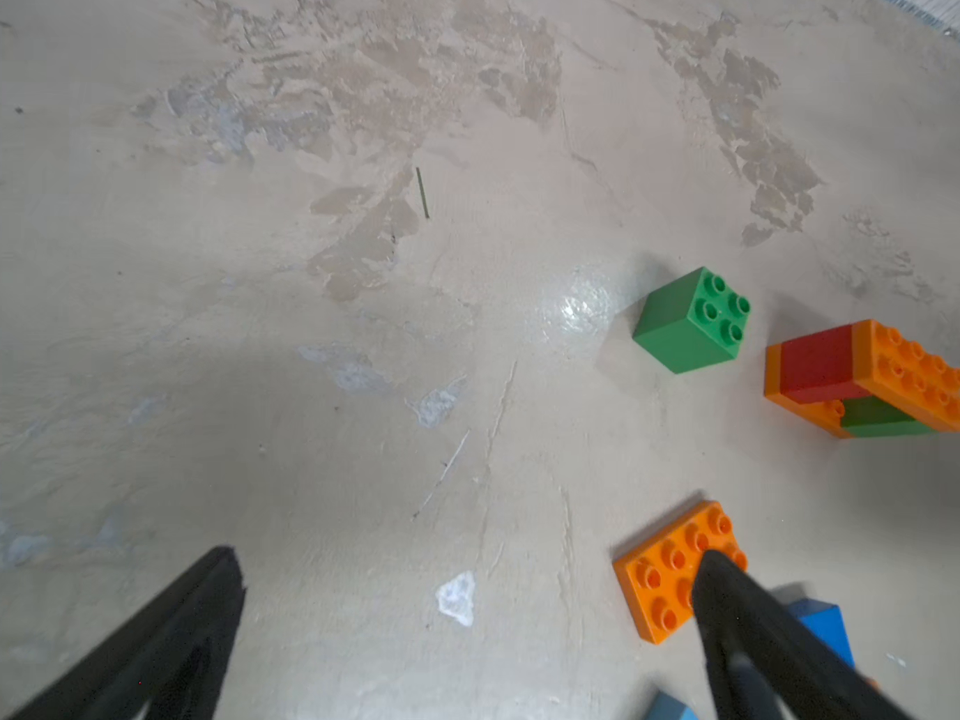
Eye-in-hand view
Prompt: In gripper-forward terms, how far away is the long orange lego brick near (825, 413) from the tips?
Response: 15.3 centimeters

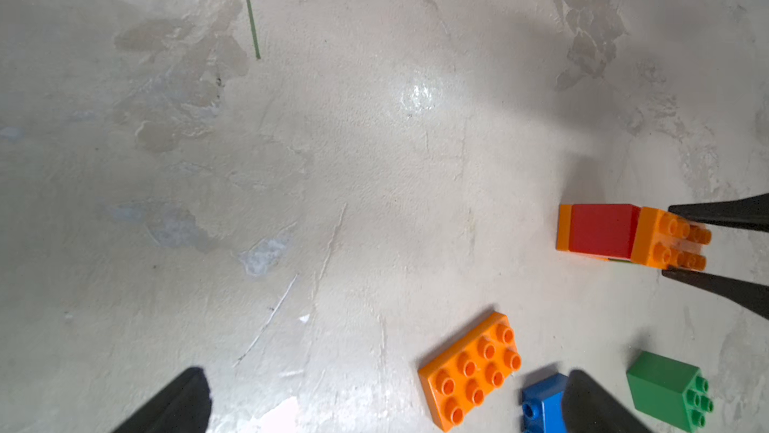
Prompt: In gripper-forward terms, how far away is the orange lego brick near (476, 365) from the tips?
Response: 7.2 centimeters

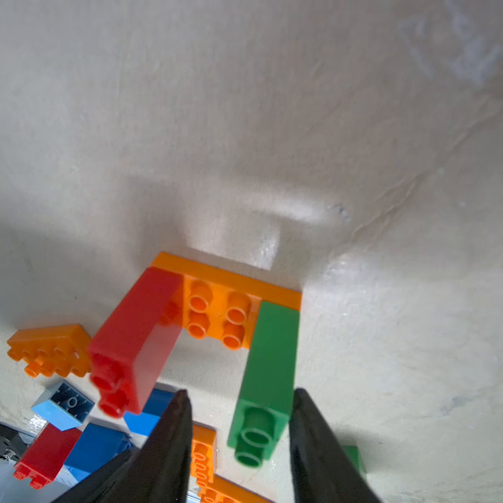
Prompt: In gripper-forward terms, how far away is the orange lego brick near (50, 348) from the tips?
Response: 6.8 centimeters

